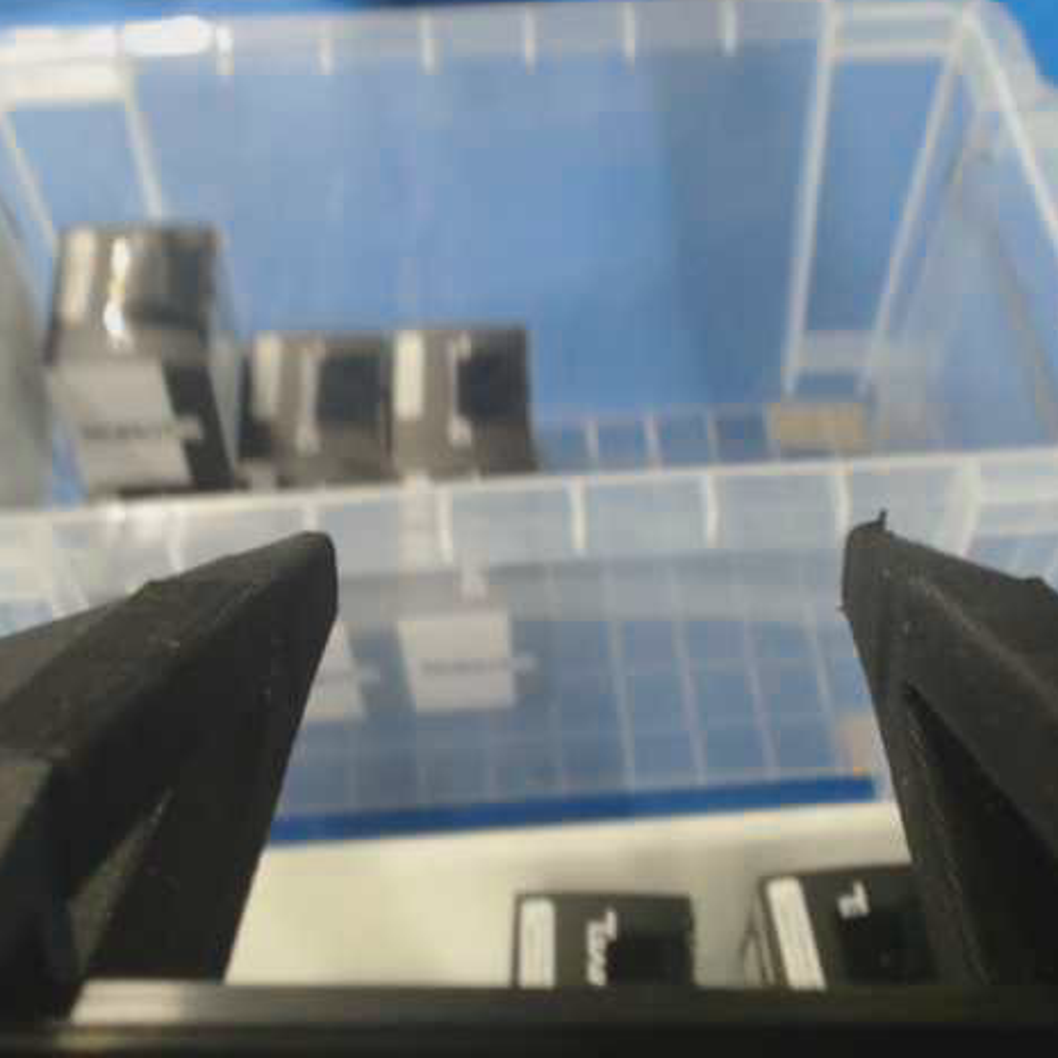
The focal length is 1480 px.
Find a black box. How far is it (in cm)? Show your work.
Pixel: (604, 943)
Edge pixels: (515, 939), (692, 939)
Apparent size = 692 - 515 = 177 px
True size ≈ 4.5 cm
Depth = focal length · true size / apparent size = 1480 · 4.5 / 177 = 37.6 cm
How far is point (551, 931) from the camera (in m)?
0.377
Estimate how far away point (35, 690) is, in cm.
9.7
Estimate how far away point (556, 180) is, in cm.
47.6
